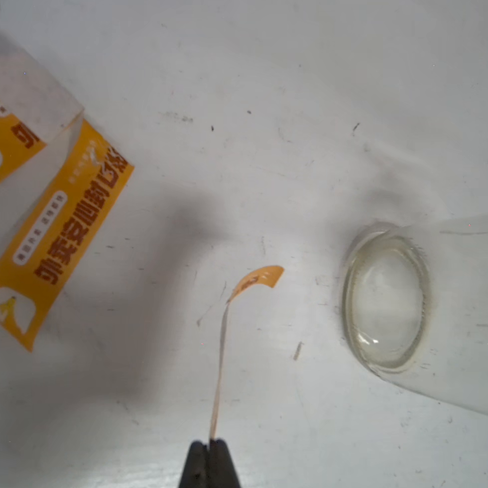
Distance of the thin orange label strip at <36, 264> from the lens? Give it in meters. Estimated at 0.106 meters.
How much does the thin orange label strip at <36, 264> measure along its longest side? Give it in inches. Roughly 2.6 inches.
